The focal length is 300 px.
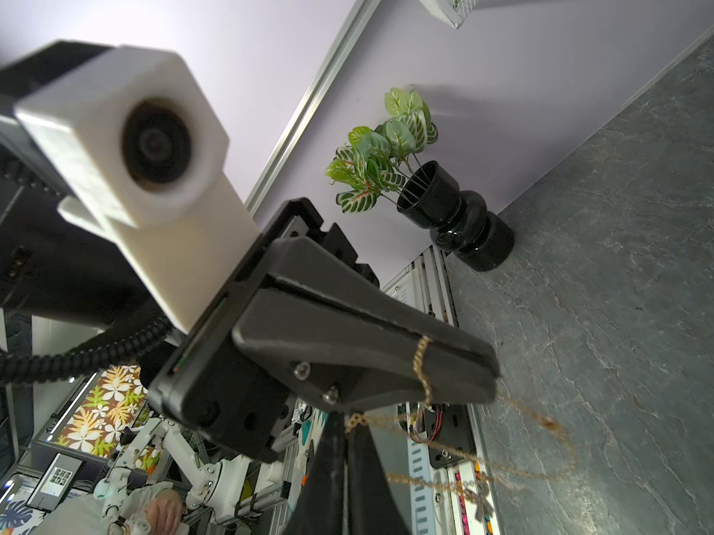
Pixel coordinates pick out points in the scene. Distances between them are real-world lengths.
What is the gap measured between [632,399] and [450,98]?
44.0cm

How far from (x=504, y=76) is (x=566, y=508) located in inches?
20.68

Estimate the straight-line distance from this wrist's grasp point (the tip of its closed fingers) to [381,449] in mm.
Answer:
494

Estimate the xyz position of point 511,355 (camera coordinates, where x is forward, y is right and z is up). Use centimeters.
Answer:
(41.4, 20.4, -11.0)

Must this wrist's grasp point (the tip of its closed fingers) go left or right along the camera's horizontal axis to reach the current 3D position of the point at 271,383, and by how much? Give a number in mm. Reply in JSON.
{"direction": "left", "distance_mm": 30}

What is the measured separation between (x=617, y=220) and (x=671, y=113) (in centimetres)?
14.5

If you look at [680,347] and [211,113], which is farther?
[680,347]

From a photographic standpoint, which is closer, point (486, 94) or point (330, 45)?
point (330, 45)

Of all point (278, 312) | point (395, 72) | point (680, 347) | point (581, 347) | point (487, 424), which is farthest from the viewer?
point (395, 72)

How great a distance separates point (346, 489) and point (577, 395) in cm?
36.2

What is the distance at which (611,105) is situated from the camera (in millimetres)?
490

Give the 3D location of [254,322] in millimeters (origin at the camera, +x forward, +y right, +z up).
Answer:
(101, -35, -17)

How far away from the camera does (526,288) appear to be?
44.4cm

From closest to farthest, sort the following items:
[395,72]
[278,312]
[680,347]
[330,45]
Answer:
1. [278,312]
2. [680,347]
3. [330,45]
4. [395,72]

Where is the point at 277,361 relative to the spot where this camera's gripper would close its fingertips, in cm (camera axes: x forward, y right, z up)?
(0.7, -2.3, 1.8)

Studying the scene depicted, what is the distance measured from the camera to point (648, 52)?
0.449 metres

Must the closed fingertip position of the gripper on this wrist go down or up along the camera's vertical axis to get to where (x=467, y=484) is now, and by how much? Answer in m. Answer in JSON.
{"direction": "down", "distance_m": 0.191}

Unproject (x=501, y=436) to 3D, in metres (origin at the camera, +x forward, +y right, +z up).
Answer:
(0.376, 0.173, -0.190)

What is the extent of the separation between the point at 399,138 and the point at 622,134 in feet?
1.008

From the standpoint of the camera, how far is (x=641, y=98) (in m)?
0.438

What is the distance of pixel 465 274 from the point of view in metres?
0.563

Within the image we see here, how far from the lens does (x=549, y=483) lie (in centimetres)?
31.7

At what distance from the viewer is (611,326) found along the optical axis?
1.109ft

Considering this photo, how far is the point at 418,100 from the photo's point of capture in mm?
463

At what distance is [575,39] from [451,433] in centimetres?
55.5

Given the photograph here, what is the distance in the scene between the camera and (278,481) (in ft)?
2.383

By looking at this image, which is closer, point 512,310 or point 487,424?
point 487,424
